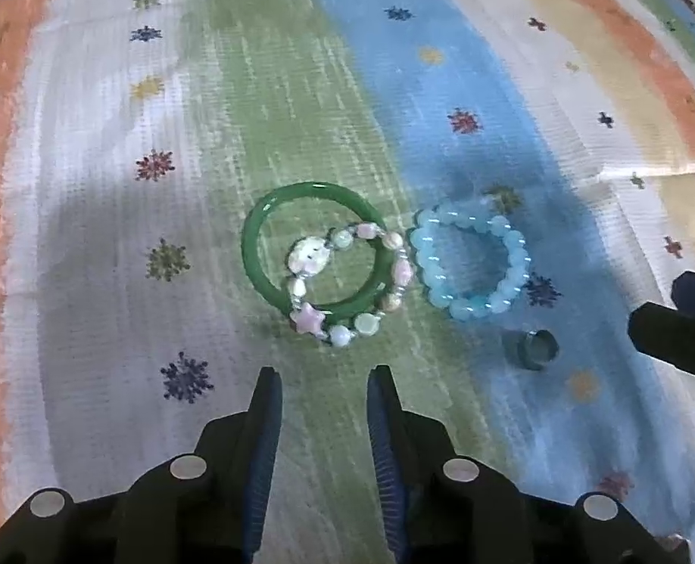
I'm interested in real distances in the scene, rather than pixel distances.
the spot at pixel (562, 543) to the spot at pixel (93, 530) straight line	3 inches
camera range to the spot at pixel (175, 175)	9 inches
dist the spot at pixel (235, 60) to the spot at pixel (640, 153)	13 inches
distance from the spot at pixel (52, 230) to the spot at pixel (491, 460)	10 inches
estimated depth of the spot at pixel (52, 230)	8 inches
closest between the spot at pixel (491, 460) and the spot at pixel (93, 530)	the spot at pixel (93, 530)
